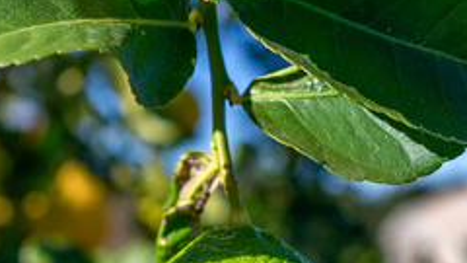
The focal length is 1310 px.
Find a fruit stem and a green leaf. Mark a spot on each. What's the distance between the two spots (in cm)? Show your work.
Fruit stem: at (218, 104), depth ≈ 32.0 cm
Green leaf: at (343, 131), depth ≈ 31.6 cm
Offset across the image ≈ 3.1 cm
Depth offset = 32.0 - 31.6 = 0.4 cm
Distance = √(offset across the image² + depth offset²) = √(3.1² + 0.4²) = 3.1 cm
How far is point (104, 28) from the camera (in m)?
0.298
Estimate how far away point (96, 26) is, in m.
0.297
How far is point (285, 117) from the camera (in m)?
0.316
